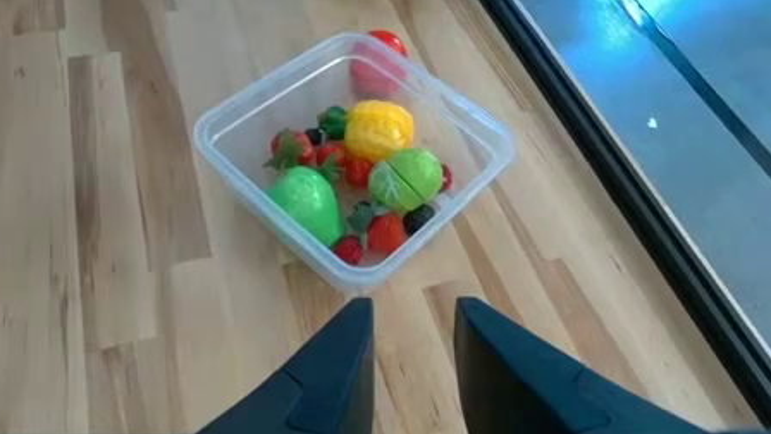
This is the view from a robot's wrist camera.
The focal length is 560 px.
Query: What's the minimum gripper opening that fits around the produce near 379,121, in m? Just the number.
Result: 0.050
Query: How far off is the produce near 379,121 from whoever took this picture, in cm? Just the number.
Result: 41.5
